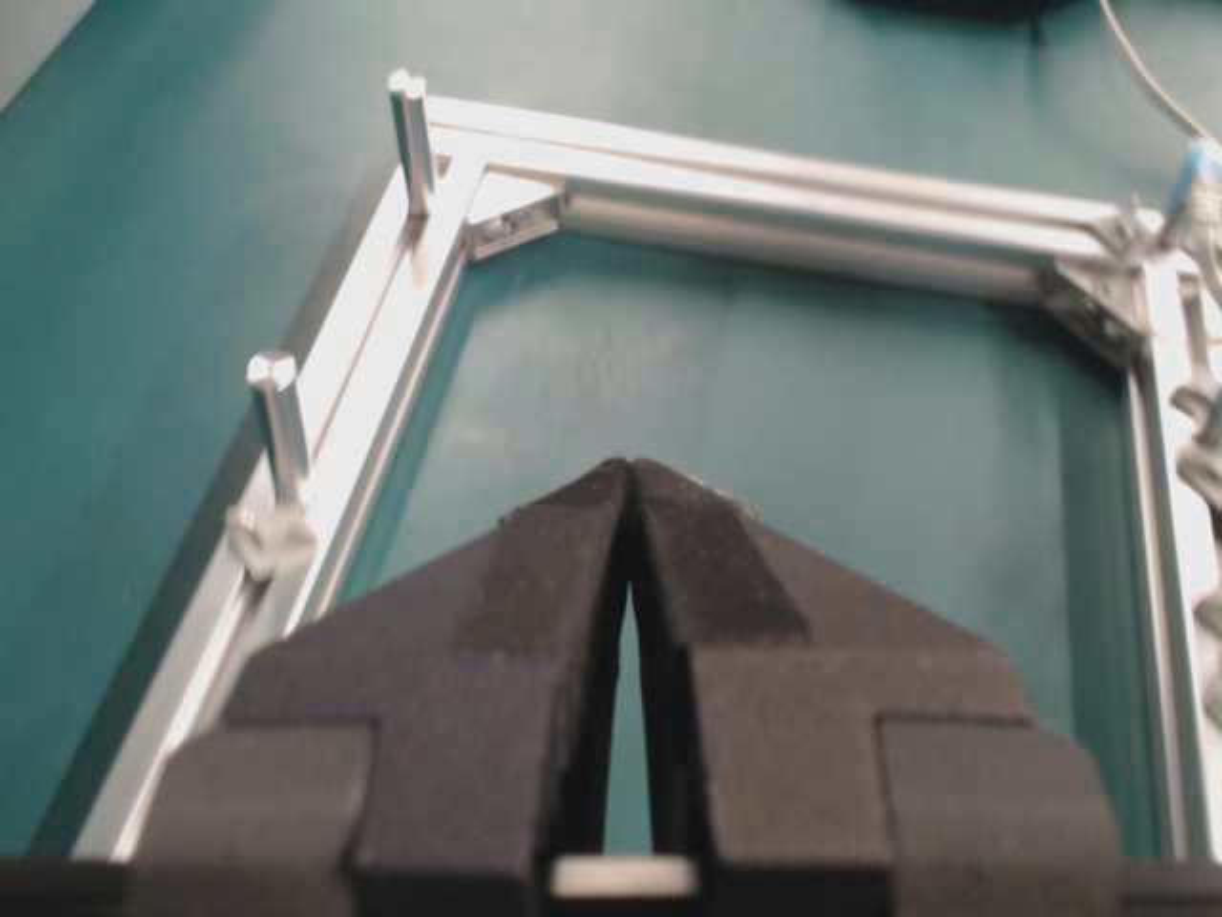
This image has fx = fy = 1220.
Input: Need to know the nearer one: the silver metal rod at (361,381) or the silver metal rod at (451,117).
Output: The silver metal rod at (361,381)
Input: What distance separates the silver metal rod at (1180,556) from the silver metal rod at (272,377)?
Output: Approximately 26.4 cm
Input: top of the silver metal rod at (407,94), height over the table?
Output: Approximately 7.8 cm
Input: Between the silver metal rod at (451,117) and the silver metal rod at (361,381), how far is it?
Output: Approximately 13.7 cm
